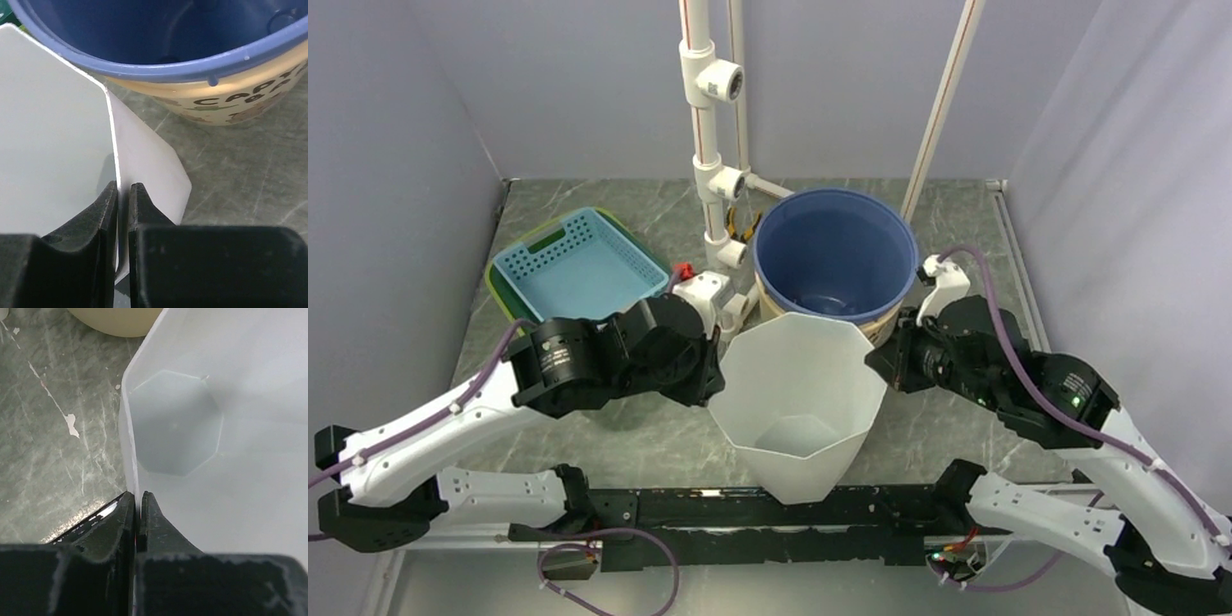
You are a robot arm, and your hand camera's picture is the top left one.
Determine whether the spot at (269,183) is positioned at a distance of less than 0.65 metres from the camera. yep
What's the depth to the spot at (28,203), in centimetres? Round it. approx. 28 centimetres
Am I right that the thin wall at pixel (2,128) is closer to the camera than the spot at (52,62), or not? nope
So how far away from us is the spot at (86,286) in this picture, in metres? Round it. approx. 0.06 metres
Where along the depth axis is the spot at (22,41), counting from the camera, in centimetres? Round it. approx. 16 centimetres
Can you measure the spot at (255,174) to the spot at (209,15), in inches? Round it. approx. 9 inches
